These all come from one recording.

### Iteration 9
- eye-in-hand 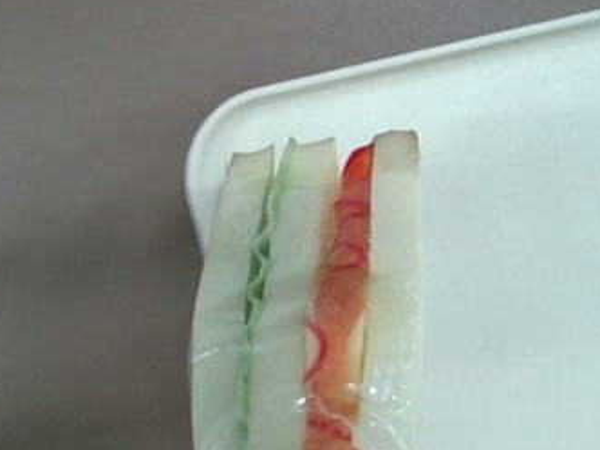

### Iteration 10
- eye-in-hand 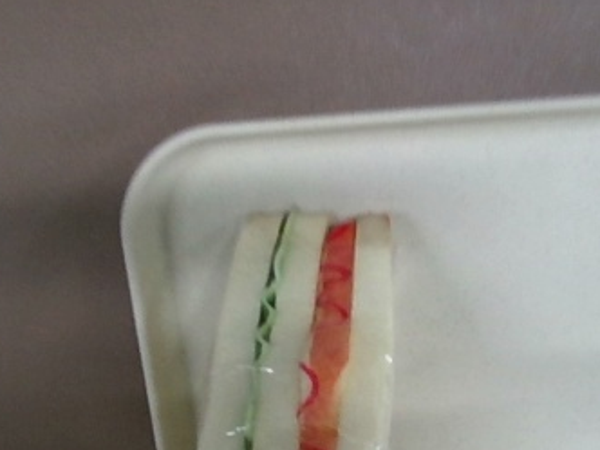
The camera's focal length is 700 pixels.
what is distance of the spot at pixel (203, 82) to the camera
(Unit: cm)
23.1
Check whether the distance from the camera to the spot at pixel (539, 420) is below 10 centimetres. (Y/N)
N
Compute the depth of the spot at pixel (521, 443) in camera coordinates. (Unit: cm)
23.9
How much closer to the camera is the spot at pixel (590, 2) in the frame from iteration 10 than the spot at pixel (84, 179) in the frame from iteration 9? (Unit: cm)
6.9
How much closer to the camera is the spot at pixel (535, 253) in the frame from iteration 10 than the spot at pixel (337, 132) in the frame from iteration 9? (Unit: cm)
4.3
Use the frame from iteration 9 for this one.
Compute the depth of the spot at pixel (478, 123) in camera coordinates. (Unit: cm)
26.7
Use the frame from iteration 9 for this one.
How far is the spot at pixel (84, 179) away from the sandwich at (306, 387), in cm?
18.3
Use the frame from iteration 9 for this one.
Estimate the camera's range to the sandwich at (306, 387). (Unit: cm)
13.1
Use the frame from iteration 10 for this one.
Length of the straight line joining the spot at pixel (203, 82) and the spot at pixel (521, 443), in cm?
16.4
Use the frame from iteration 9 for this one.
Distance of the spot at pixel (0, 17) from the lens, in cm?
27.8
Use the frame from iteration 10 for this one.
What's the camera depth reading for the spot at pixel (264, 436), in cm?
17.9
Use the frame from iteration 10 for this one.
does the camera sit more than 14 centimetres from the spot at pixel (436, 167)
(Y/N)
Y
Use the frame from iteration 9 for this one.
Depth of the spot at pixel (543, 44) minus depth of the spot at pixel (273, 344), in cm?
12.3
